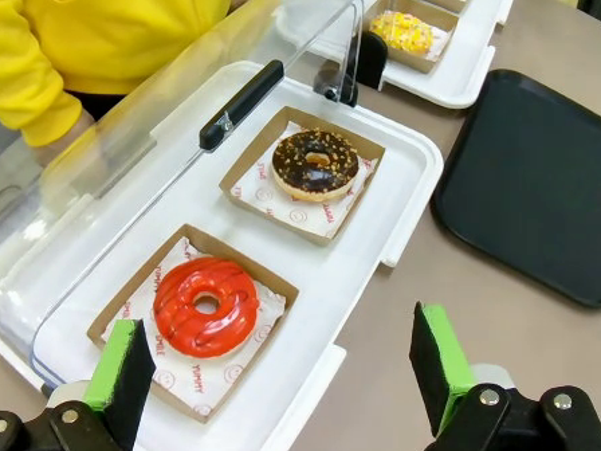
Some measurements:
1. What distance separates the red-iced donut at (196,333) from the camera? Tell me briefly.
About 15 in from the camera.
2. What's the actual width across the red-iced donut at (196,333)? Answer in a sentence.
I'd say 3 in.
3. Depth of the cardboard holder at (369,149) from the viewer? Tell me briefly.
Roughly 21 in.
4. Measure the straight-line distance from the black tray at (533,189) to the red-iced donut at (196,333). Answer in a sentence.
That's roughly 17 in.
